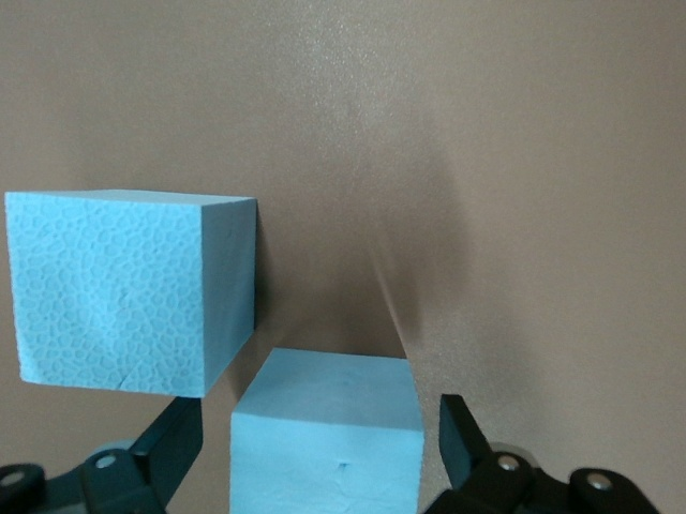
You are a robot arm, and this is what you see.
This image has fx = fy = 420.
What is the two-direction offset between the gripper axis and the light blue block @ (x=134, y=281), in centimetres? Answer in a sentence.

Shift it 5.2 cm left and 6.0 cm up.

